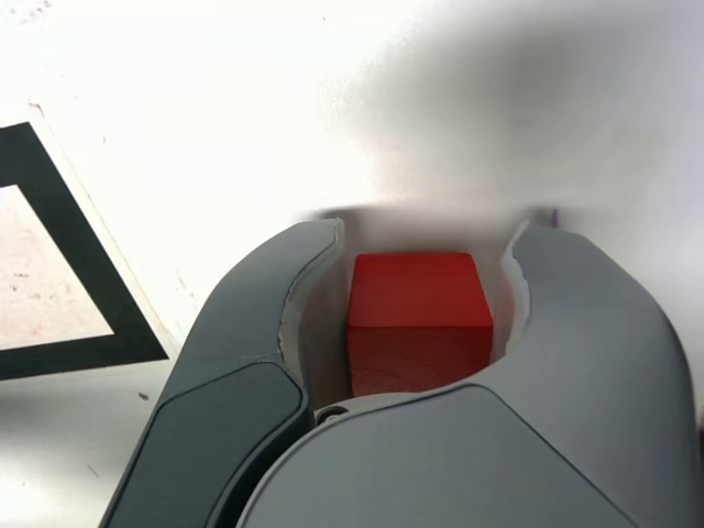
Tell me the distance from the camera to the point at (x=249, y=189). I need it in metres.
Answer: The point at (x=249, y=189) lies at roughly 0.147 meters from the camera.
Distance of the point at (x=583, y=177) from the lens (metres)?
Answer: In this image, the depth of the point at (x=583, y=177) is roughly 0.138 meters.
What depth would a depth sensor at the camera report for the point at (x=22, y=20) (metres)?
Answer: The camera depth at the point at (x=22, y=20) is 0.123 meters.
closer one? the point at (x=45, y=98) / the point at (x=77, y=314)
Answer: Depth-wise, of the point at (x=45, y=98) and the point at (x=77, y=314), the nearer is the point at (x=45, y=98).
